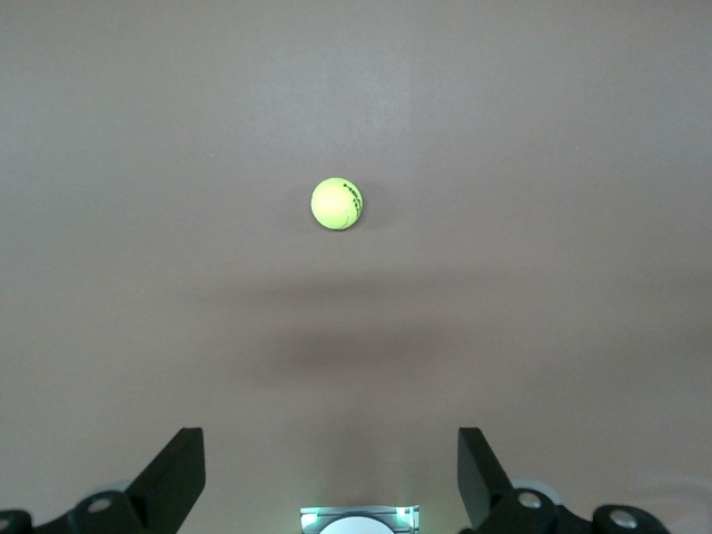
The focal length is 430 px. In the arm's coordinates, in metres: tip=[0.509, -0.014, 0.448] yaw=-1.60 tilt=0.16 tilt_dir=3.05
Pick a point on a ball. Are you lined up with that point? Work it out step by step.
Ball: at (336, 205)
Going straight down, the gripper lands at: (355, 237)
Error right in the picture ≈ -0.021 m
Error up in the picture ≈ 0.049 m
Picture right, in the arm's axes = (cos(yaw), sin(yaw)) = (cos(-1.60), sin(-1.60)) = (-0.029, -1.000)
Picture up, in the arm's axes = (-sin(yaw), cos(yaw)) = (1.000, -0.029)
Move = error right × picture right + error up × picture up = -0.021 × (-0.029, -1.000) + 0.049 × (1.000, -0.029) = (0.050, 0.020) m
New position = tip + move = (0.509, -0.014) + (0.050, 0.020) = (0.559, 0.006) m
Distance to move = √(0.050² + 0.020²) = 0.054 m
Lined up (within 0.02 m)? 0.054 ≥ 0.02, so no
